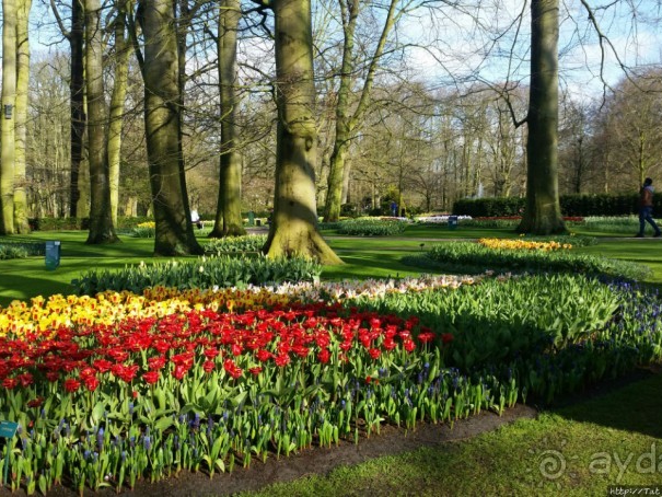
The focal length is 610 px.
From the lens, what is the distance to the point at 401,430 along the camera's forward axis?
3.73 m

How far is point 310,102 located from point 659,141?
42.6m

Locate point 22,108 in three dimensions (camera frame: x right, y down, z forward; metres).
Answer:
(-11.81, -5.34, 22.52)

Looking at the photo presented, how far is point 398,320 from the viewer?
5184mm

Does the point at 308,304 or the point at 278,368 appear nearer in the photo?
the point at 278,368

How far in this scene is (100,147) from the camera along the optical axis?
17176 millimetres

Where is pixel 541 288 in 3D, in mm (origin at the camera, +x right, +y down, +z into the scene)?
(2388, 456, 7063)

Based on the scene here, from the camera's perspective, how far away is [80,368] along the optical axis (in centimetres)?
374

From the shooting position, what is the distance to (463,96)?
11077mm

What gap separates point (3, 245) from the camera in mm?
14956

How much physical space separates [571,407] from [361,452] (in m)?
1.63

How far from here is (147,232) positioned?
79.1ft

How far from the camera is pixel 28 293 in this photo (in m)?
8.53

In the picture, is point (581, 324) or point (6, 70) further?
point (6, 70)

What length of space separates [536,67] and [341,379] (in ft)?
49.6

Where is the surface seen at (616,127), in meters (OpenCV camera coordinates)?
(21.20, -9.00, 46.45)

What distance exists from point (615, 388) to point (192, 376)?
3098 mm

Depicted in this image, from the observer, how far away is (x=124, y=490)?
2.89m

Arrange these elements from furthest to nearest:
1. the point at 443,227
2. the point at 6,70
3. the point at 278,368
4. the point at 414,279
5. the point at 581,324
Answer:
the point at 443,227 > the point at 6,70 > the point at 414,279 > the point at 581,324 > the point at 278,368

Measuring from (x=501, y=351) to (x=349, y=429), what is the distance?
5.15ft

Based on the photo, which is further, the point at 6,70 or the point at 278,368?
the point at 6,70

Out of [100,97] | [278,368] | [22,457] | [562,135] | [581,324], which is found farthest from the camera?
[562,135]

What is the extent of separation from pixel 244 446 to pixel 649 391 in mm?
3084
